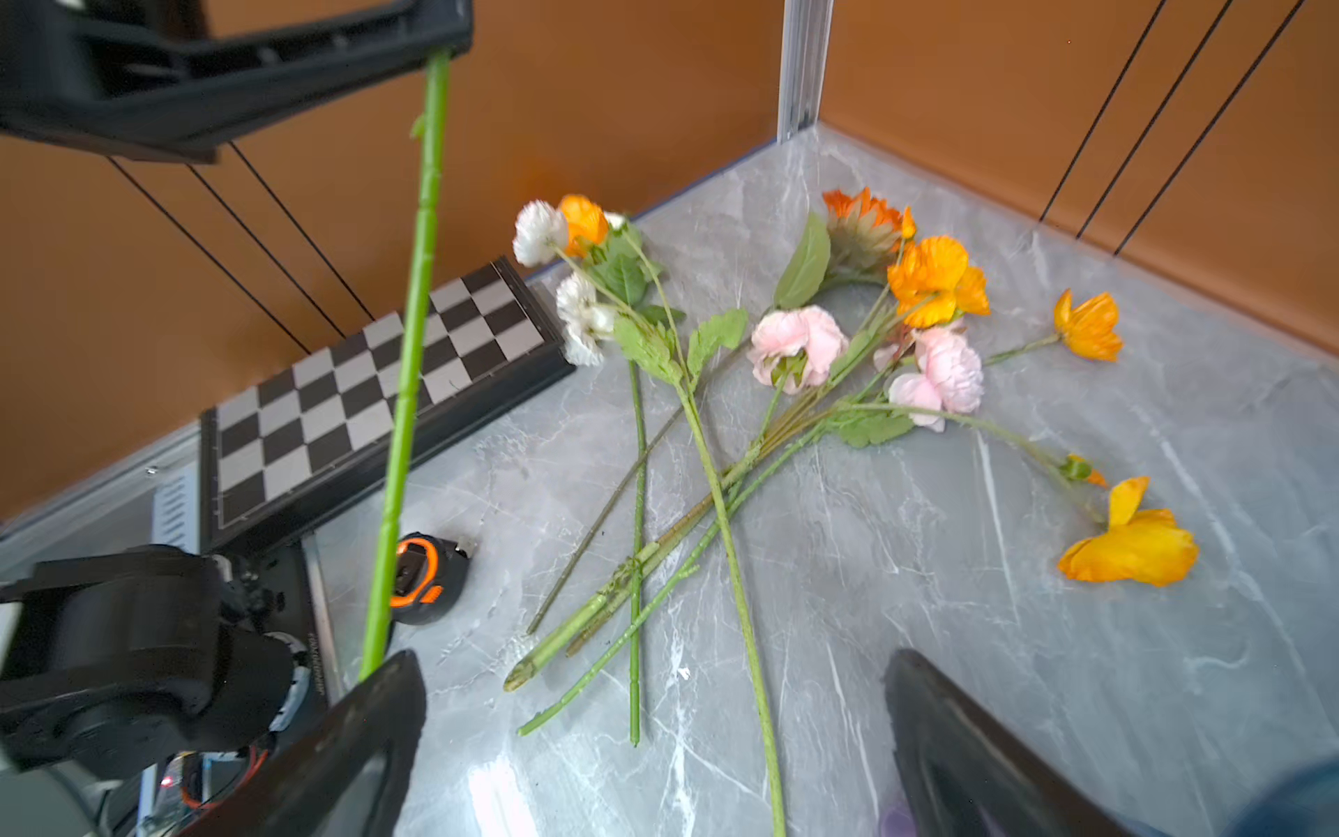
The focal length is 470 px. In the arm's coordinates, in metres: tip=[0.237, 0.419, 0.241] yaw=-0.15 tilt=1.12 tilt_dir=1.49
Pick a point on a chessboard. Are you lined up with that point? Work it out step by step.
Chessboard: at (295, 440)
Spot straight below the gripper: (707, 744)
Offset right in the picture ≈ -0.335 m
Offset up in the picture ≈ 0.209 m
Picture right, in the arm's axes = (cos(yaw), sin(yaw)) = (cos(-0.15), sin(-0.15)) = (0.989, -0.149)
Picture up, in the arm's axes = (-sin(yaw), cos(yaw)) = (0.149, 0.989)
Move = offset right × picture right + offset up × picture up = -0.335 × (0.989, -0.149) + 0.209 × (0.149, 0.989) = (-0.300, 0.257) m
New position = tip + move = (0.237, 0.419) + (-0.300, 0.257) = (-0.063, 0.676) m
Length of the move = √((-0.300)² + 0.257²) = 0.395 m
Lined up (within 0.02 m)? 0.395 ≥ 0.02, so no
